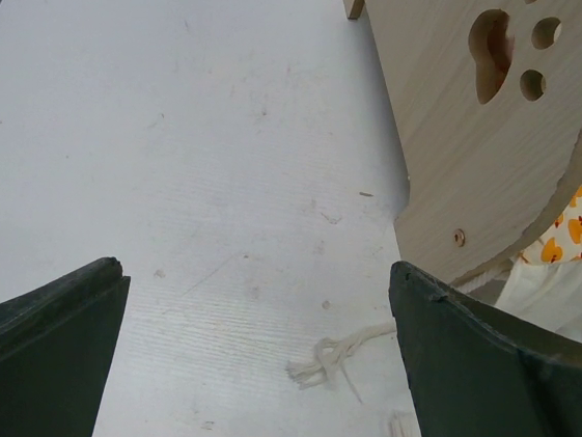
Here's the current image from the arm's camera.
### Please tell me the depth of the surface at <7, 198> as seen from the camera. I need it in centimetres. Leave out the unit.
36.7

### How far from the camera would you say the surface at <287, 323> is in centimetres? Leave out the unit.
35.7

### Could you check if the surface at <80, 188> is closer to the camera than 15 cm?
no

### Which is the closer of the two, the surface at <336, 436> or the surface at <558, 432>?
surface at <558, 432>

### distance from the surface at <80, 188> to the surface at <558, 432> in centimetres? Leave out the unit.
38.9

### What's the length of the vector from the surface at <62, 147> to the surface at <270, 251> in centimetres? Leave out the unit.
20.9

